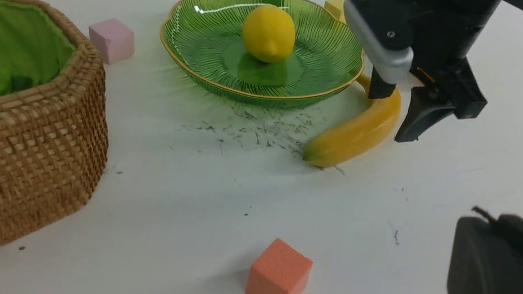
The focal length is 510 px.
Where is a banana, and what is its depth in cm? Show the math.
Pixel: (345, 141)
Edge pixels: (348, 121), (367, 150)
Apparent size = sqrt((367 - 348)**2 + (150 - 121)**2) = 35 px
Real size ~ 3.7 cm
Distance = focal length * real size / apparent size = 510 * 3.7 / 35 = 53.9 cm
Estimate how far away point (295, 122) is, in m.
0.579
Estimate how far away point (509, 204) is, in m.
0.538
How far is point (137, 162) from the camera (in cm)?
49.3
